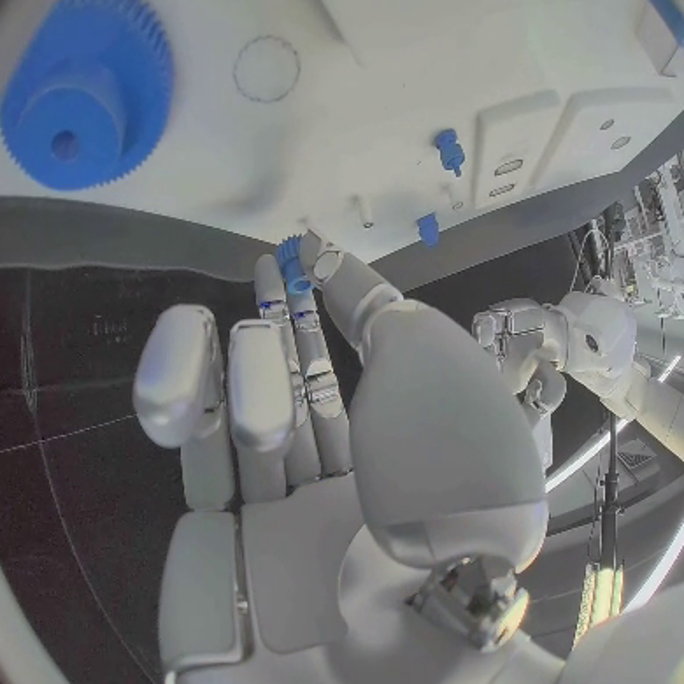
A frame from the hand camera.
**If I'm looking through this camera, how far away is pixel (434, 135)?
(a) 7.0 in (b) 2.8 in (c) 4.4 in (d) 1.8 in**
(c)

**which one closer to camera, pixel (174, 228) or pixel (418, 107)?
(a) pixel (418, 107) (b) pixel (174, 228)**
(a)

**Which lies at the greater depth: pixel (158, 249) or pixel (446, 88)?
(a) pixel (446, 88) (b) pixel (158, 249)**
(b)

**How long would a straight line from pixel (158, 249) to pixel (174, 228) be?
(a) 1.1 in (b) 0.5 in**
(a)

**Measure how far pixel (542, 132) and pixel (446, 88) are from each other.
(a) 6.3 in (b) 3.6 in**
(b)

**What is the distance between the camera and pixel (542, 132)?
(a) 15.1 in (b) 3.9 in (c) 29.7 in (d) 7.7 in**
(b)

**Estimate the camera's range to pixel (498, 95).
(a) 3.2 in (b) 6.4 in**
(a)

